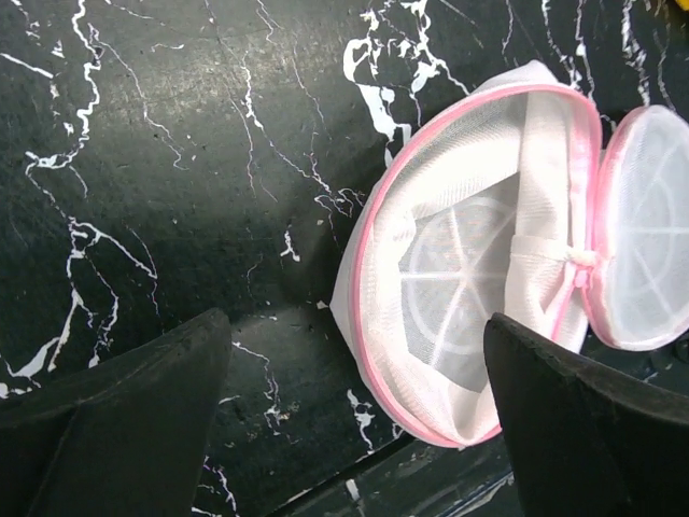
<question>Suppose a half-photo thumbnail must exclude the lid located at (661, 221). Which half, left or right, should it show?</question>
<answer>Left.</answer>
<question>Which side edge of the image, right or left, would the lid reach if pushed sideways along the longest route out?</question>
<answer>Left.</answer>
